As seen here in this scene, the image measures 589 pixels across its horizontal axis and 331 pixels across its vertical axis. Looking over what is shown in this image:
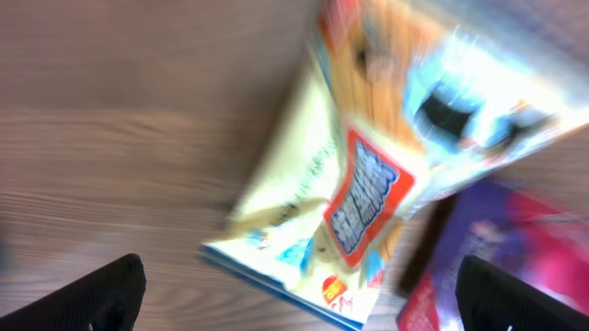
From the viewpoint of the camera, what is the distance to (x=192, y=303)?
285 mm

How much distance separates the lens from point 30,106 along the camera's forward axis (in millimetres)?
243

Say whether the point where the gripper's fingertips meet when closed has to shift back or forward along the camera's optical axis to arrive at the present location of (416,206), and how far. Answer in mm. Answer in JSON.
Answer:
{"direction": "forward", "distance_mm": 57}

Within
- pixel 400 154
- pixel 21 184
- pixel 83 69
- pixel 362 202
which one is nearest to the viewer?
pixel 400 154

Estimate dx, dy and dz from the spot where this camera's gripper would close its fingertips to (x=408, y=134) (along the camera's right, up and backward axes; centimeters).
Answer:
(5.5, 4.9, -4.9)

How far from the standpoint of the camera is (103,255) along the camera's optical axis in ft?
0.925

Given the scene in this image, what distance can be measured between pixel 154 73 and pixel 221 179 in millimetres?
93

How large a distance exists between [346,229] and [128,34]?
205 mm

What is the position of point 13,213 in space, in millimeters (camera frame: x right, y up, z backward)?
(-267, -45, -281)

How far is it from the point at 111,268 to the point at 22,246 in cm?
31.0

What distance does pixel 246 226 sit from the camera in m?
0.219

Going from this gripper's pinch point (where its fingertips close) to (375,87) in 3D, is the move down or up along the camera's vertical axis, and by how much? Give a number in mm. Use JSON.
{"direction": "up", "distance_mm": 72}

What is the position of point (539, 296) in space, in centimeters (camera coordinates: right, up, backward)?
(5.5, -3.0, -6.7)

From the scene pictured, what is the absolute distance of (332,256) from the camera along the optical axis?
20.8 cm

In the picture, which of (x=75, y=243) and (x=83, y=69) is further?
(x=75, y=243)

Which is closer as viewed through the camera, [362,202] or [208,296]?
[362,202]

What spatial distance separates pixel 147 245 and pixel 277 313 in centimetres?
13.3

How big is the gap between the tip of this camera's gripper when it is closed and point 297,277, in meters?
0.135

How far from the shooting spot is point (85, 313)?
6.8cm

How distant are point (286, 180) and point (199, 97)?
0.089 m

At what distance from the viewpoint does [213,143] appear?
230 millimetres

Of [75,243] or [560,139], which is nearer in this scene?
[560,139]

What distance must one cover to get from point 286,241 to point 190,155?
0.100m

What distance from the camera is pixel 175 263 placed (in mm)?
272

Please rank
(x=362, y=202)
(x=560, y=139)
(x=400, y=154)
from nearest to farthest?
(x=400, y=154) < (x=362, y=202) < (x=560, y=139)

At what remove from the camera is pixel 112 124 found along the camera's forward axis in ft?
0.778

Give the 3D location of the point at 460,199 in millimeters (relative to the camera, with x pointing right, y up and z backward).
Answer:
(120, -25, -215)
